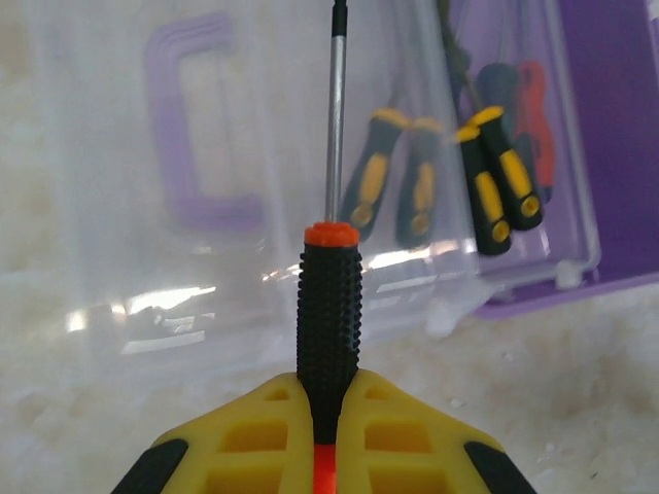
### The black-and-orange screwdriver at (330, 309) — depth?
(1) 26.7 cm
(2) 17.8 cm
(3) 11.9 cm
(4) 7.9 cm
4

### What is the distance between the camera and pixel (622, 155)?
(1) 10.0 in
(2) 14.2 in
1

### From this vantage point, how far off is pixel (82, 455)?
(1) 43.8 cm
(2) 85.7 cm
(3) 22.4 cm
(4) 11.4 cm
3

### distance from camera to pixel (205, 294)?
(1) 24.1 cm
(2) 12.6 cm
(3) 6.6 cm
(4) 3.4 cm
1

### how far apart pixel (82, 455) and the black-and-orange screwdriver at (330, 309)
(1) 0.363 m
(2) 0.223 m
2

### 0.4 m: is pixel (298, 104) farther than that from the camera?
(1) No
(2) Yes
1

